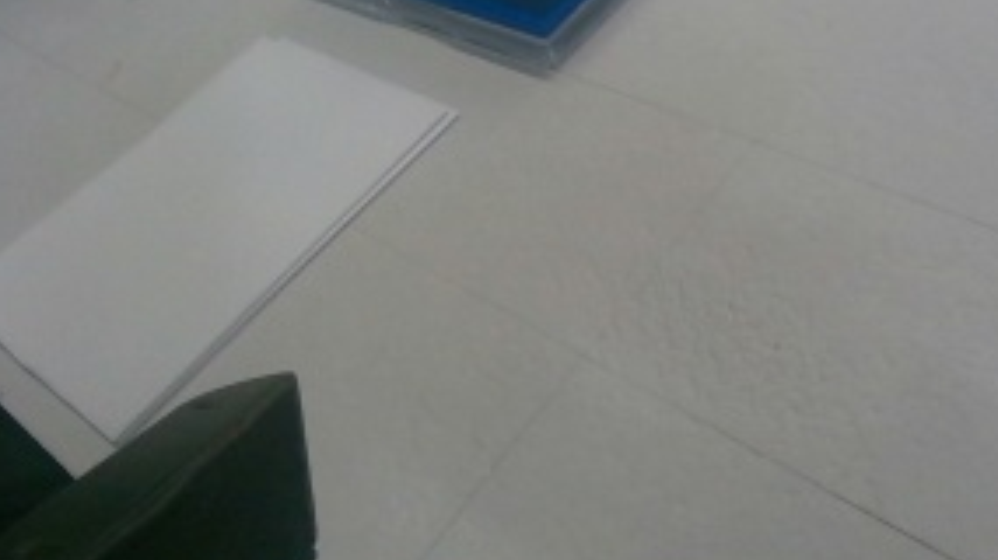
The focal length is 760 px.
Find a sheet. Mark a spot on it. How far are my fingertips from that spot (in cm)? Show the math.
Where the fingertips would meet: pixel (675, 396), depth ≈ 11.2 cm
Sheet: pixel (208, 232), depth ≈ 25.9 cm
Forward = object depth - fingertip depth = 25.9 - 11.2 = 14.7 cm
Right of the fingertips ≈ -14.8 cm
Down from the fingertips ≈ -4.7 cm
Straight-line distance = √(forward² + right² + down²) = √(14.7² + (-14.8)² + (-4.7)²) = 21.4 cm
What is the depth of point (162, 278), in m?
0.251
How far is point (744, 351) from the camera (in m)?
0.204
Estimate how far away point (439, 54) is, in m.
0.292
